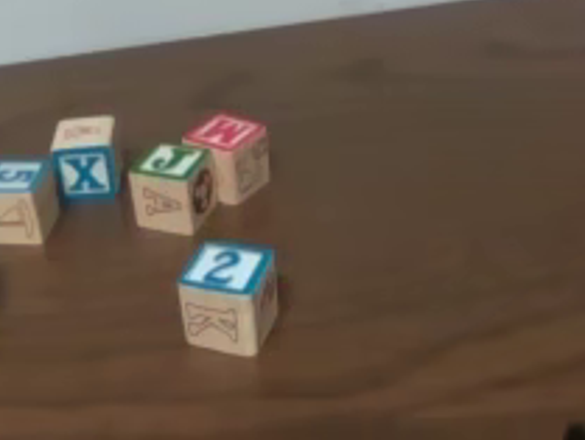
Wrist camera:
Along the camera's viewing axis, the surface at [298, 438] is 0.321 m out.
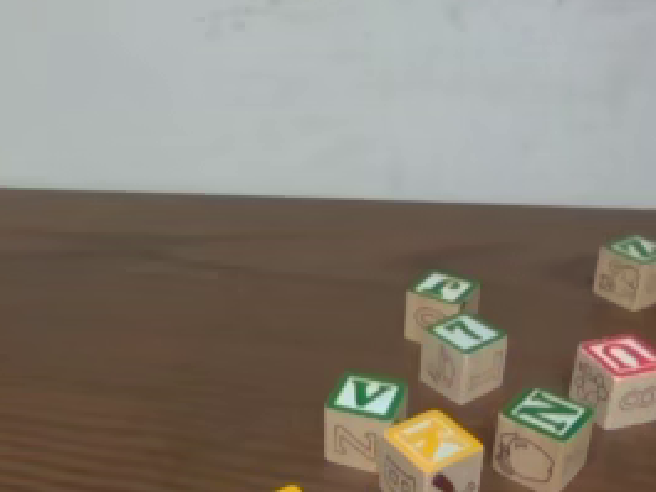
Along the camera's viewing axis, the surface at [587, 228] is 0.578 m out.
